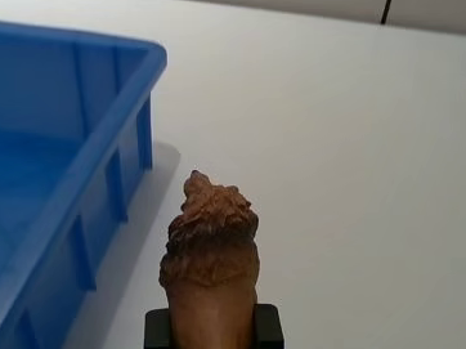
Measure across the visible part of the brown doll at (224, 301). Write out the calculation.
Physical span ≈ 2.9 cm
Edge pixels: (168, 298), (255, 303)
Span in pixels = √((255 − 168)² + (303 − 298)²) = 87 px
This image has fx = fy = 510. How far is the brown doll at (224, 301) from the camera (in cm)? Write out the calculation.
Depth = focal length × physical span ÷ span in pixels = 510 × 2.9 ÷ 87 = 17.0 cm
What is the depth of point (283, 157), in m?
0.319
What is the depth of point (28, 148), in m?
0.312
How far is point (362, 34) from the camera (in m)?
0.432
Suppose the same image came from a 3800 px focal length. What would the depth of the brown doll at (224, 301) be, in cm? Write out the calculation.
Depth = focal length × physical span ÷ span in pixels = 3800 × 2.9 ÷ 87 = 126.7 cm
